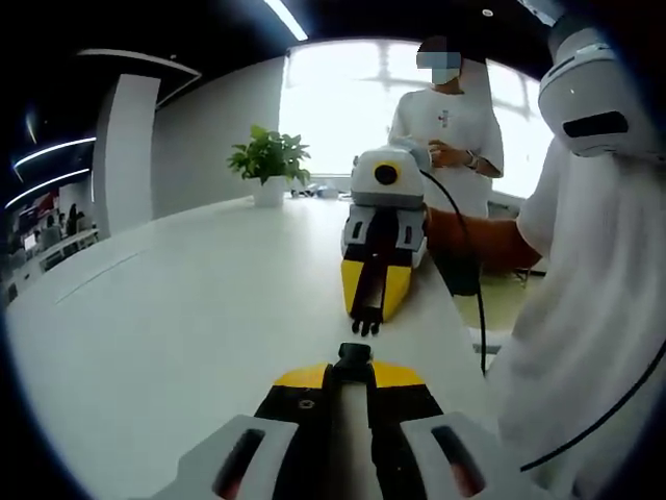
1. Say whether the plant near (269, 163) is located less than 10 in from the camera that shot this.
No
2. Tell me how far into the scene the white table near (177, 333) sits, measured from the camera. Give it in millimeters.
142 mm
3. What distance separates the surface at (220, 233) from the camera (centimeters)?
45.0 cm
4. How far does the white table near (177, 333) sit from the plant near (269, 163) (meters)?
0.795 m
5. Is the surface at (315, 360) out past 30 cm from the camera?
No
